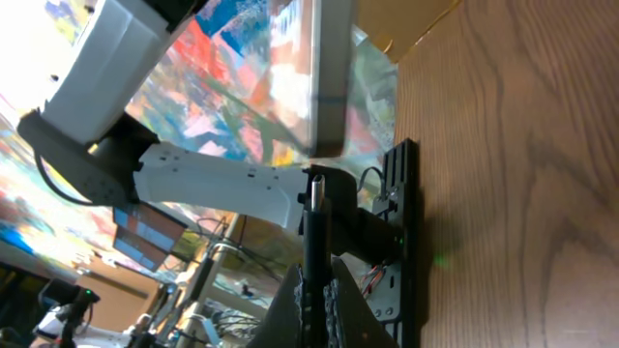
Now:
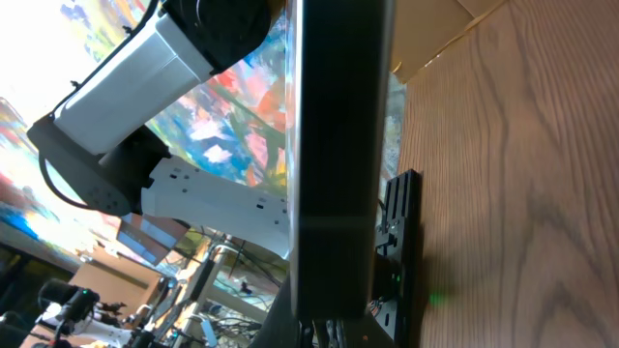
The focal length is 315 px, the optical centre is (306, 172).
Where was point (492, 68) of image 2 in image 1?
[483, 33]
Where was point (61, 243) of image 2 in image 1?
[57, 256]
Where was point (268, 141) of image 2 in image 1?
[262, 133]
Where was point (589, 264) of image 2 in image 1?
[595, 195]
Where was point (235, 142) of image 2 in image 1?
[229, 137]
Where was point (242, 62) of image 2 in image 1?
[231, 50]
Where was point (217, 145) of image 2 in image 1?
[211, 141]
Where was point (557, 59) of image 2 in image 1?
[548, 13]
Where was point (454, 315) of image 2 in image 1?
[460, 268]
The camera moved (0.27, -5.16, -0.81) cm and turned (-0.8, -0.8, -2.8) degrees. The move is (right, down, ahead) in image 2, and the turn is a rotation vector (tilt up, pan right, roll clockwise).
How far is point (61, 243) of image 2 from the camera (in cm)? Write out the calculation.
In image 1: (57, 256)
Lens distortion: small
Corrected for the turn = (57, 256) rotated by (0.8, 0.8, 2.8) degrees = (61, 238)
Shift in y = 238 - 243 = -5 px, too small to triangulate
Depth by eye ≈ 331.0 cm
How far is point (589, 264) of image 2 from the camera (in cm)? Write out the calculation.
In image 1: (595, 195)
Lens distortion: small
Corrected for the turn = (595, 195) rotated by (0.8, 0.8, 2.8) degrees = (601, 205)
Shift in y = 205 - 264 = -59 px
Pixels from centre = 205 - 172 = 33 px
Depth = (focal length · move down - pixels from centre · move ahead) / shift = (315 · (-5.16) - 33 · (-0.81)) / (-59) = (-1625.4 - (-26.73)) / (-59) = -1598.67 / (-59) = 27.1 cm
